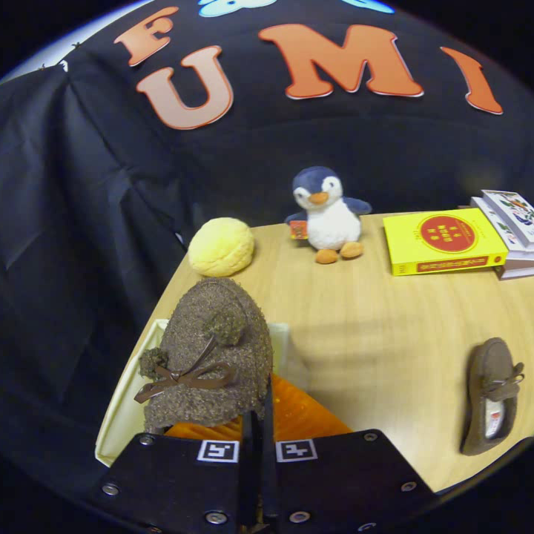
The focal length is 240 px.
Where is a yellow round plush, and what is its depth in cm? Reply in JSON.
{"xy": [221, 247], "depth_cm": 53.2}
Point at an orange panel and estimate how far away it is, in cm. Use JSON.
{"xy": [300, 415], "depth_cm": 9.0}
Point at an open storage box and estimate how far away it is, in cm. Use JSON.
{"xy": [119, 415], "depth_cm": 23.3}
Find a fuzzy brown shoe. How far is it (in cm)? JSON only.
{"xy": [211, 356], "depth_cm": 11.8}
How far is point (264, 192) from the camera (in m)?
0.75
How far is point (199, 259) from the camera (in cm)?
54.5
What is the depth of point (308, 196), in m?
0.45
